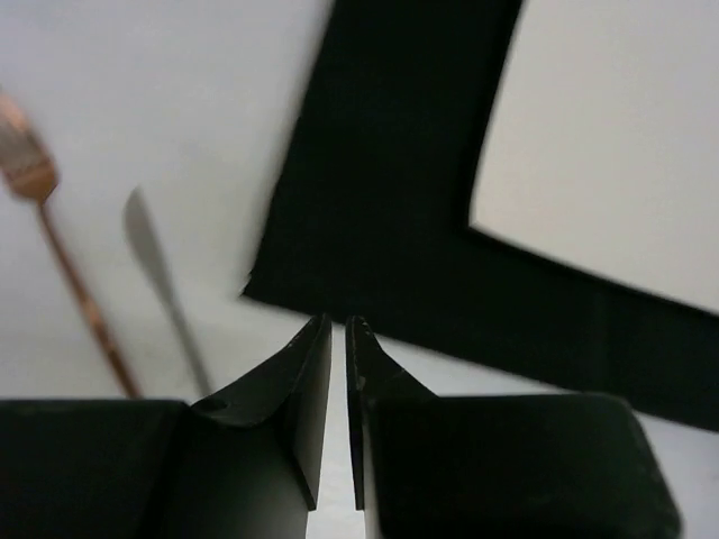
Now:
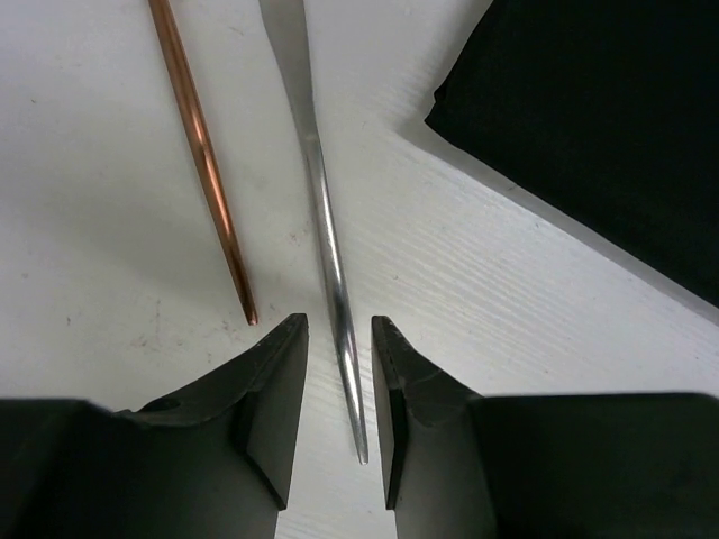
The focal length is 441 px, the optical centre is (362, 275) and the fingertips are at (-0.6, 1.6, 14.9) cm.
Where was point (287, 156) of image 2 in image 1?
[166, 326]
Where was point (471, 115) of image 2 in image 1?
[277, 280]
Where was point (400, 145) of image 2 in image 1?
[235, 308]
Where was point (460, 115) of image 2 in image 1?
[269, 282]
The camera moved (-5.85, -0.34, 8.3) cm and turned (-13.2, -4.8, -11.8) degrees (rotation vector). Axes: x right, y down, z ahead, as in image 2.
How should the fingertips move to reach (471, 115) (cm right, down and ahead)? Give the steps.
Match in image 1: (277, 280)
Lens distortion: small
Corrected for the turn = (277, 280) rotated by (13.2, 4.8, 11.8) degrees = (324, 164)
Parallax in x = 324 - 471 = -147 px
Pixels from centre = 324 - 362 = -38 px
Depth = (focal length * move right - pixels from centre * move ahead) / parallax = (441 * (-5.85) - (-38) * 8.3) / (-147) = (-2579.85 - (-315.4)) / (-147) = -2264.45 / (-147) = 15.4 cm
Right of the camera = (x - centre x) * depth / focal length = (471 - 362) * 15.4 / 441 = 3.8 cm
Down from the camera = (y - centre y) * depth / focal length = (115 - 275) * 15.4 / 441 = -5.6 cm
From the fingertips = (right, down, depth) - fingertips = (3.8, -5.6, 15.4) - (-0.6, 1.6, 14.9) = (4.4, -7.2, 0.5) cm
Between the fingers? no
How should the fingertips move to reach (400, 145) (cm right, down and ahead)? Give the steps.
Match in image 1: (235, 308)
Lens distortion: small
Corrected for the turn = (235, 308) rotated by (13.2, 4.8, 11.8) degrees = (279, 184)
Parallax in x = 279 - 400 = -121 px
Pixels from centre = 279 - 362 = -83 px
Depth = (focal length * move right - pixels from centre * move ahead) / parallax = (441 * (-5.85) - (-83) * 8.3) / (-121) = (-2579.85 - (-688.9)) / (-121) = -1890.95 / (-121) = 15.6 cm
Right of the camera = (x - centre x) * depth / focal length = (400 - 362) * 15.6 / 441 = 1.3 cm
Down from the camera = (y - centre y) * depth / focal length = (145 - 275) * 15.6 / 441 = -4.6 cm
From the fingertips = (right, down, depth) - fingertips = (1.3, -4.6, 15.6) - (-0.6, 1.6, 14.9) = (1.9, -6.2, 0.7) cm
Between the fingers? no
